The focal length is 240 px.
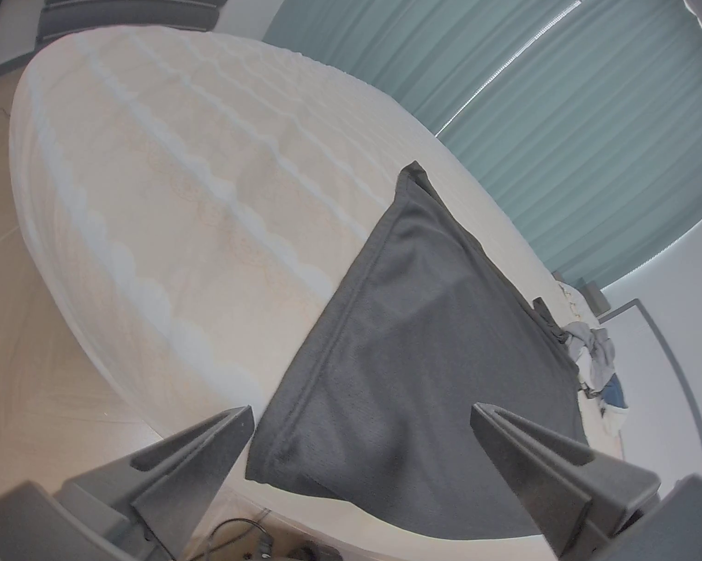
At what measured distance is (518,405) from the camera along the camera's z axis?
0.207m

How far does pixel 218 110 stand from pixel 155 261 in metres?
0.173

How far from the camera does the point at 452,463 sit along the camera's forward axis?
0.131m

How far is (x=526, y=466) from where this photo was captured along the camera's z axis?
4.7 centimetres

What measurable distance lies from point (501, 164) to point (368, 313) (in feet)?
5.586

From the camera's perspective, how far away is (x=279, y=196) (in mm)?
167

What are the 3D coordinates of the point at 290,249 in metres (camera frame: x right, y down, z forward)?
(-0.038, -0.020, 0.148)

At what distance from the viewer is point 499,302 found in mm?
303

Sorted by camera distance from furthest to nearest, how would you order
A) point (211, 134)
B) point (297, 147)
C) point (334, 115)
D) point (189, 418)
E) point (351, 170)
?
point (334, 115) → point (351, 170) → point (297, 147) → point (211, 134) → point (189, 418)

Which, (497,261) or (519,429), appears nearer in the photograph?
(519,429)

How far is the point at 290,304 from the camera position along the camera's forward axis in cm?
12.8

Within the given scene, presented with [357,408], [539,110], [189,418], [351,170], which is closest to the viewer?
[189,418]

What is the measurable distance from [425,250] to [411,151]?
362 mm

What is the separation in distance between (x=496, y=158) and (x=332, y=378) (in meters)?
1.747

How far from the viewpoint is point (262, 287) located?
4.89 inches

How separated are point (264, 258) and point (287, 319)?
0.125 feet

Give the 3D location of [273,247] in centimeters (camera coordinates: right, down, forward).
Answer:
(-4.7, -2.0, 14.1)

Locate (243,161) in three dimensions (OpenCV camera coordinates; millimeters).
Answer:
(-81, -91, 163)

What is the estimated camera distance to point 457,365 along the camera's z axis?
18.2 centimetres

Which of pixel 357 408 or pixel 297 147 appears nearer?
pixel 357 408

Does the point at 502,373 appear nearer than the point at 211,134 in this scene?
No

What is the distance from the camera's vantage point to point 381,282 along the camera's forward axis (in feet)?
0.585

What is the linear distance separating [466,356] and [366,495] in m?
0.146
